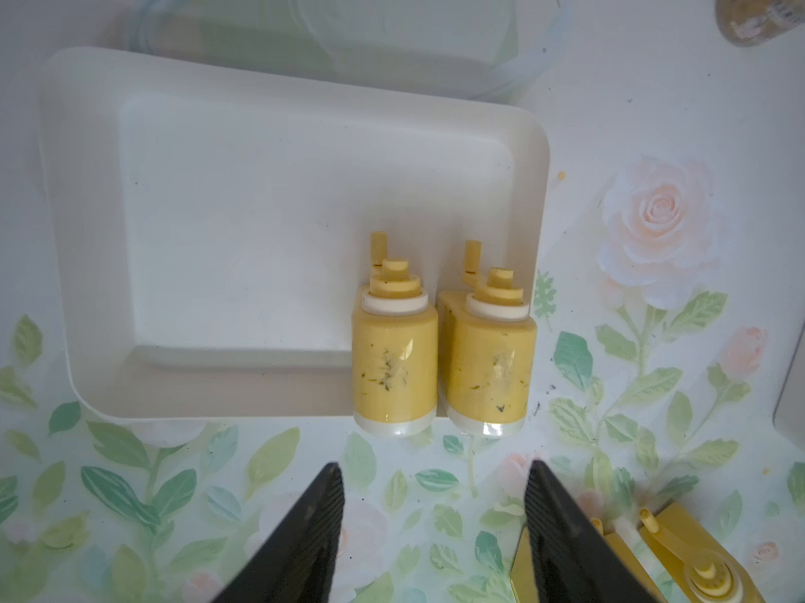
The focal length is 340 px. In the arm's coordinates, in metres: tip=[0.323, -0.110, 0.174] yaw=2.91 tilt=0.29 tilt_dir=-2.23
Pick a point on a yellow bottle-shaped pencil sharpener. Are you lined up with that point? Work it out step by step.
Yellow bottle-shaped pencil sharpener: pixel (393, 317)
Spot straight below the gripper: (420, 365)
Error right in the image ≈ -0.013 m
Error up in the image ≈ 0.023 m
Image right, in the arm's axes = (cos(yaw), sin(yaw)) = (cos(2.91), sin(2.91)) = (-0.973, 0.230)
Image up, in the arm's axes = (-sin(yaw), cos(yaw)) = (-0.230, -0.973)
Move = error right · image right + error up · image up = -0.013 · (-0.973, 0.230) + 0.023 · (-0.230, -0.973) = (0.007, -0.025) m
Goal = tip + move = (0.323, -0.110) + (0.007, -0.025) = (0.330, -0.135) m
Distance to move = √(0.007² + (-0.025)²) = 0.026 m
Lined up (within 0.02 m)? 0.026 ≥ 0.02, so no
